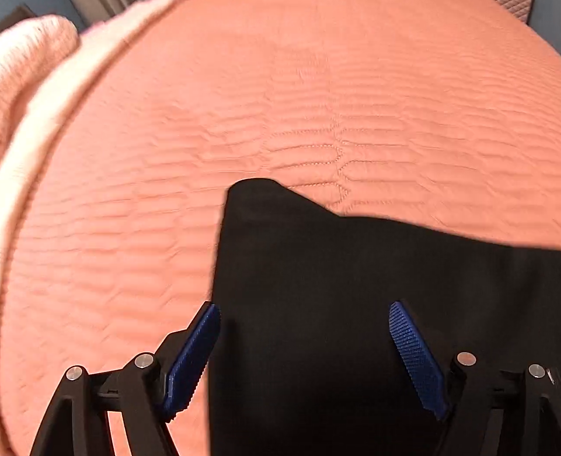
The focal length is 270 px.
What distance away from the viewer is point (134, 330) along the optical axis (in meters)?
0.193

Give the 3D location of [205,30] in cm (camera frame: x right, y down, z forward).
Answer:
(-18.1, -44.3, 47.2)

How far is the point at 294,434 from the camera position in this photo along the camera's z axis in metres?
0.133

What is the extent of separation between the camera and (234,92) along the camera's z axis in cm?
31.3

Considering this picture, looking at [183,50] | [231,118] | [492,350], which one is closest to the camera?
[492,350]

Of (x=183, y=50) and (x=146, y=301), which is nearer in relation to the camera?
(x=146, y=301)

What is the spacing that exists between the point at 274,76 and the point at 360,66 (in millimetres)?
114

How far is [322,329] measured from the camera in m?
0.160

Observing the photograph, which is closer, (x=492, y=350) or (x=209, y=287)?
(x=492, y=350)

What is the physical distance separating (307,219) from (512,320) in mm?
173

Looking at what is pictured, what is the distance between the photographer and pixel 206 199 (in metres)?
0.237

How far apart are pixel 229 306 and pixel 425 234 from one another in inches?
5.92

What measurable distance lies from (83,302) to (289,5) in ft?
2.239

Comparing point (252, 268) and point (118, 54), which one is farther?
point (118, 54)

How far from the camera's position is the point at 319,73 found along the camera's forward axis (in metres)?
0.300

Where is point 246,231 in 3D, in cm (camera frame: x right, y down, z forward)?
(-2.6, 0.3, 20.5)

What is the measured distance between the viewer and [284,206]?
20.8cm

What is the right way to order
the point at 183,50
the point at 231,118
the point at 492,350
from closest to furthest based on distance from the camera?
the point at 492,350 < the point at 231,118 < the point at 183,50

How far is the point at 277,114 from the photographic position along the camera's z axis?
0.896ft

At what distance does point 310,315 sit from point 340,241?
55 millimetres

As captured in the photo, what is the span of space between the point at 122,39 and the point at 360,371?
0.910 meters

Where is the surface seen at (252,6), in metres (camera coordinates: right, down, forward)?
(-0.088, -0.556, 0.509)

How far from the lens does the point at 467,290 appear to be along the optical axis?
0.149 meters
